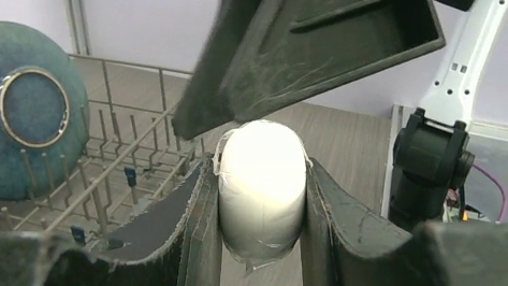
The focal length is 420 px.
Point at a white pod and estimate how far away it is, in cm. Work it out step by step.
Position in the image: (261, 159)
Opposite edges: (257, 120), (268, 263)
Apparent size = sqrt((268 - 257)**2 + (263 - 120)**2) = 143 px
Physical size ~ 4.0 cm
Depth = focal length * physical size / apparent size = 420 * 4.0 / 143 = 11.7 cm
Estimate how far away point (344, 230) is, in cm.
8.1
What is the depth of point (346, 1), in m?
0.15
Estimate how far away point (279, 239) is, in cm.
11.3
